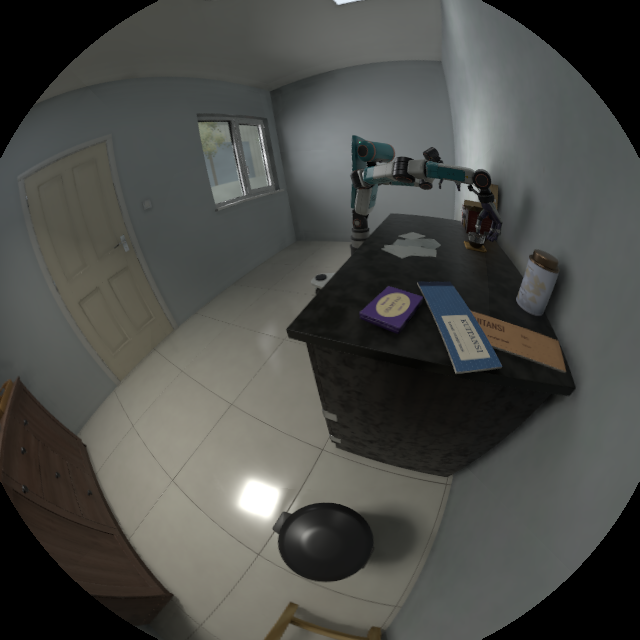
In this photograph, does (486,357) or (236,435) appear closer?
(486,357)

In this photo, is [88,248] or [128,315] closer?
[88,248]

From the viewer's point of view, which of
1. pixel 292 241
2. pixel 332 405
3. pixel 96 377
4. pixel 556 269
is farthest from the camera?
pixel 292 241

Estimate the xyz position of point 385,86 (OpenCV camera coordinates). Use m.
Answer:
(0.798, -2.845, 1.419)

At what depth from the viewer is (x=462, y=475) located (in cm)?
56.2

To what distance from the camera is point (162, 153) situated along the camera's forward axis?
119.5cm

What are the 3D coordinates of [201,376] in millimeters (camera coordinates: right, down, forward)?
(-840, 400, 1337)

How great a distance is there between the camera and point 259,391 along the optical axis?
1201 millimetres

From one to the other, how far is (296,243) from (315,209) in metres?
0.661

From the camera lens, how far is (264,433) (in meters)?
0.979

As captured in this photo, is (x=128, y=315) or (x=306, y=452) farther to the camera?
(x=128, y=315)

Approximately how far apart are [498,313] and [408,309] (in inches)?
8.95

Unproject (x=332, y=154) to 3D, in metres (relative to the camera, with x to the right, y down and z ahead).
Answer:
(0.171, -2.259, 2.343)

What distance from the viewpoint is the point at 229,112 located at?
5.181ft

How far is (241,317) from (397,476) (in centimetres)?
169.2

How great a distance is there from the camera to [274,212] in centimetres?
286.4

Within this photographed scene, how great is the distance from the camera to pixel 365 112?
177.5 cm

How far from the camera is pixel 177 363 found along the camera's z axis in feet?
4.817

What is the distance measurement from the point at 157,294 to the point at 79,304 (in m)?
0.789

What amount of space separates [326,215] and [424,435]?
313.9 cm

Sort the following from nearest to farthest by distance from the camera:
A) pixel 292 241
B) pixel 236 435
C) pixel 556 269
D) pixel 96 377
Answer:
pixel 556 269 < pixel 236 435 < pixel 96 377 < pixel 292 241

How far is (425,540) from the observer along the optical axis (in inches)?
17.83

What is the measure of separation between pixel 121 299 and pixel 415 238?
2165 millimetres
